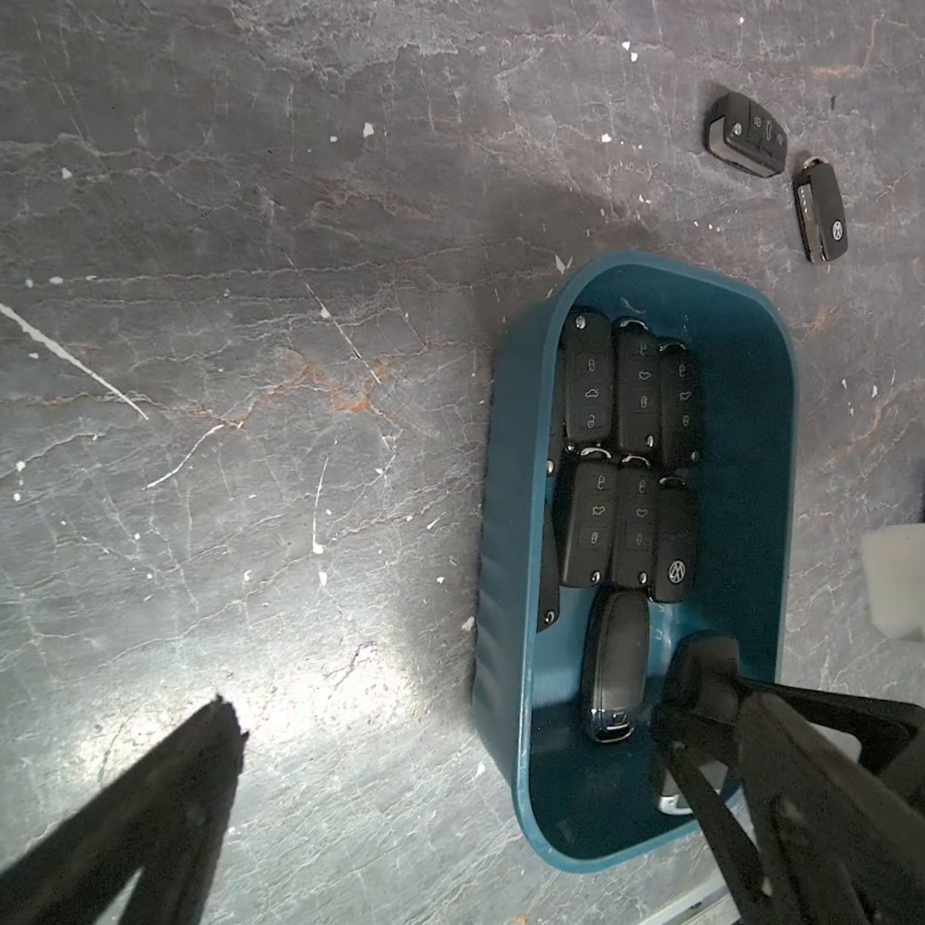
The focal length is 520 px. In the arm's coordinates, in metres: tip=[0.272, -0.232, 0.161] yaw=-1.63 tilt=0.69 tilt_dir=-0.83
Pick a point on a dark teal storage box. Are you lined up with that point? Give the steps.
Dark teal storage box: pixel (591, 820)
Where the gripper would land if it went straight down: (318, 570)
Offset right in the image ~ 0.114 m
Offset up in the image ~ -0.113 m
Image right, in the arm's axes = (cos(yaw), sin(yaw)) = (cos(-1.63), sin(-1.63)) = (-0.059, -0.998)
Image up, in the arm's axes = (-sin(yaw), cos(yaw)) = (0.998, -0.059)
Move = offset right * image right + offset up * image up = 0.114 * (-0.059, -0.998) + (-0.113) * (0.998, -0.059) = (-0.119, -0.107) m
Goal = tip + move = (0.272, -0.232) + (-0.119, -0.107) = (0.153, -0.339) m
Length of the move = sqrt((-0.119)**2 + (-0.107)**2) = 0.160 m
Lined up (within 0.02 m)? 0.160 >= 0.02, so no
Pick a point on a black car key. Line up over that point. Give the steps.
Black car key: pixel (617, 644)
Where the gripper would land if it went straight down: (318, 570)
Offset right in the image ~ 0.154 m
Offset up in the image ~ -0.052 m
Image right, in the arm's axes = (cos(yaw), sin(yaw)) = (cos(-1.63), sin(-1.63)) = (-0.059, -0.998)
Image up, in the arm's axes = (-sin(yaw), cos(yaw)) = (0.998, -0.059)
Move = offset right * image right + offset up * image up = 0.154 * (-0.059, -0.998) + (-0.052) * (0.998, -0.059) = (-0.061, -0.151) m
Goal = tip + move = (0.272, -0.232) + (-0.061, -0.151) = (0.211, -0.383) m
Length of the move = sqrt((-0.061)**2 + (-0.151)**2) = 0.163 m
Lined up to begin with (within 0.02 m)? 0.163 >= 0.02, so no
